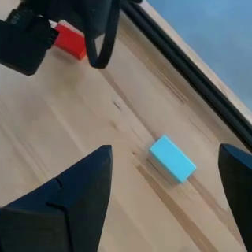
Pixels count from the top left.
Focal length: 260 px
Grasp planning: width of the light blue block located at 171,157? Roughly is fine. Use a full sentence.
From the image, the width of the light blue block located at 171,157 is estimated at 31 mm.
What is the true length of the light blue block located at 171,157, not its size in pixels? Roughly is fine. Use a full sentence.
The longest measurement of the light blue block located at 171,157 is around 61 mm.
